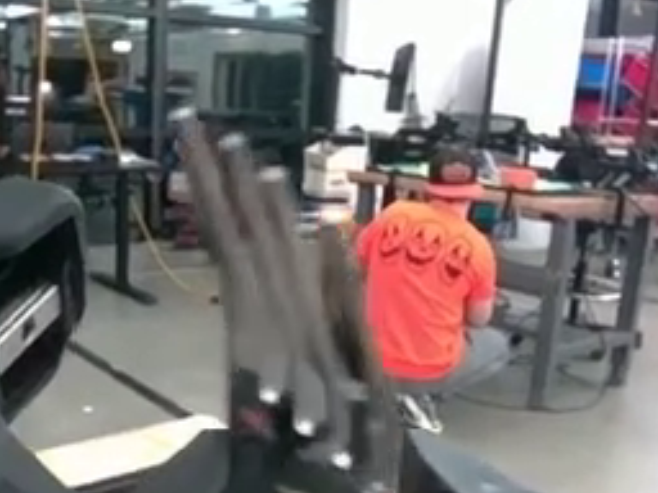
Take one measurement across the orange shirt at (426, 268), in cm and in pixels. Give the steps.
Physical size: about 59.1 cm
Edge pixels: (426, 204), (426, 378)
Size in the image = 378 - 204 = 174 px
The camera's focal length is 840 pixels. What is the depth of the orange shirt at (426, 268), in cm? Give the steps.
Distance = focal length * physical size / size in the image = 840 * 59.1 / 174 = 285.3 cm
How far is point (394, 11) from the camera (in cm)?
509.1
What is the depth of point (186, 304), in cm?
439.2
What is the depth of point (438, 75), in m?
4.89
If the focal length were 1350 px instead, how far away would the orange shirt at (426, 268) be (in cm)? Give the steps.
Distance = focal length * physical size / size in the image = 1350 * 59.1 / 174 = 458.5 cm
